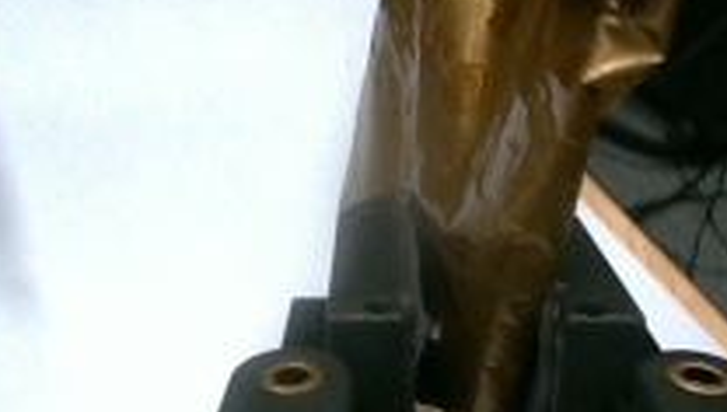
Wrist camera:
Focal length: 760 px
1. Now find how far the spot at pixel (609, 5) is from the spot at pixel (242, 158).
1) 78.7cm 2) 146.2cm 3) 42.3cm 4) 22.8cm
3)
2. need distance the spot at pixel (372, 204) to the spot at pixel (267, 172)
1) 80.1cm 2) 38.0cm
2)
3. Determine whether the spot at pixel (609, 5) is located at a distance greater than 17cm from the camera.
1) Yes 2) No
2)
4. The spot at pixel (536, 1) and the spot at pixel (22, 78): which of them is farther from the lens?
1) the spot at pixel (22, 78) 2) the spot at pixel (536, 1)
1)
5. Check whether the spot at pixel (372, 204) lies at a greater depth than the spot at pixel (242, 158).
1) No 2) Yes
1)
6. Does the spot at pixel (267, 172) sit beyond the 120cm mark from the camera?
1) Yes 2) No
2)
